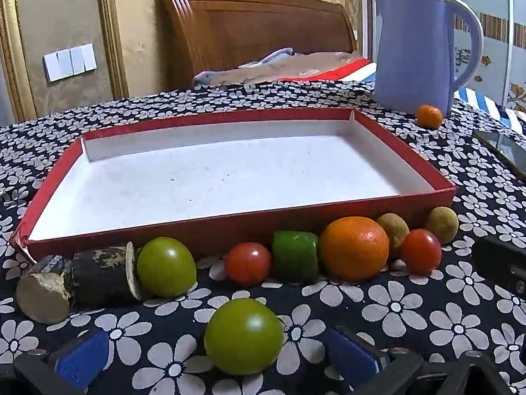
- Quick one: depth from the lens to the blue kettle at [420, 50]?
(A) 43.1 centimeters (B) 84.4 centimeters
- A
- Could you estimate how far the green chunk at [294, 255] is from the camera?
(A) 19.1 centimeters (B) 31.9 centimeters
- A
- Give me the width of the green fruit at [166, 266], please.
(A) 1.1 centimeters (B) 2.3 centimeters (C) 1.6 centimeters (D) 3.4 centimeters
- D
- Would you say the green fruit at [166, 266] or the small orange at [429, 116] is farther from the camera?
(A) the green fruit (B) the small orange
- B
